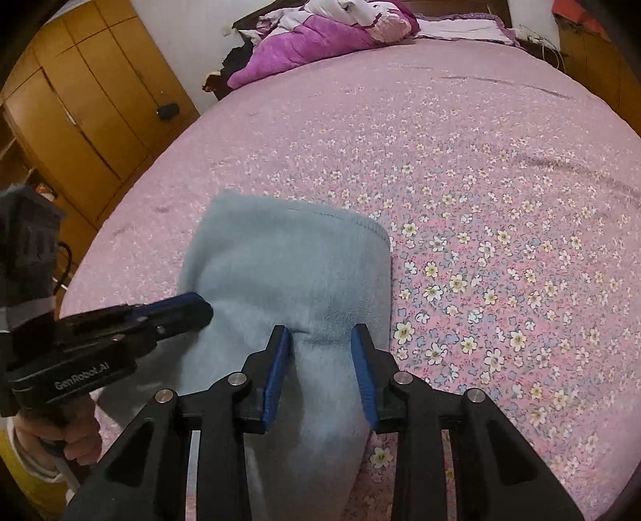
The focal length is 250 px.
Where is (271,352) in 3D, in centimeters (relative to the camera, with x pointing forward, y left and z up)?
(9.1, 2.0, -3.3)

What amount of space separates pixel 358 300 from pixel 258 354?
0.164 ft

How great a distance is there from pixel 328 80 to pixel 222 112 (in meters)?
0.424

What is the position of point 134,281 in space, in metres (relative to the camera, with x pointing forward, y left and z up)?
(0.256, 0.247, -0.017)

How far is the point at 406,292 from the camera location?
0.136m

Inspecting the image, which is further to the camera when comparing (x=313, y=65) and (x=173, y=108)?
(x=173, y=108)

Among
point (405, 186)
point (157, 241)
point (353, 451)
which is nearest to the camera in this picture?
point (353, 451)

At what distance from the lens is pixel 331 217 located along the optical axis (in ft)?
0.410

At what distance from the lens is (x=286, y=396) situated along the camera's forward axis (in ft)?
0.323

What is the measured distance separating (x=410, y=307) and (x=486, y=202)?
10.2 cm

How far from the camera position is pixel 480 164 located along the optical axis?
0.168 meters

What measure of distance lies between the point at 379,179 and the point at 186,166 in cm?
42.5

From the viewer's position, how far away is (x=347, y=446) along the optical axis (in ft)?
0.279

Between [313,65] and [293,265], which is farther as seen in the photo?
[313,65]

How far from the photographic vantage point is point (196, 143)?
20.82 inches

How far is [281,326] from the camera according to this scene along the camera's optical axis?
0.357 feet

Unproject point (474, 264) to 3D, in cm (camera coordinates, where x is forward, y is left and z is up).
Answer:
(12.8, -9.2, 0.3)

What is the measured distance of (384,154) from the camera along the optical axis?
0.709 ft

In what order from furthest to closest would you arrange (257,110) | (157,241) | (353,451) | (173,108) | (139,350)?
1. (173,108)
2. (257,110)
3. (157,241)
4. (139,350)
5. (353,451)

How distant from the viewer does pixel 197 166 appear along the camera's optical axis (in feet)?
1.288

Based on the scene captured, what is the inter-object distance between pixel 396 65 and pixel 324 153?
441 millimetres

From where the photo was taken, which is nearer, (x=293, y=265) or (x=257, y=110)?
(x=293, y=265)

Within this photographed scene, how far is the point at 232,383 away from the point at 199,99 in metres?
2.613
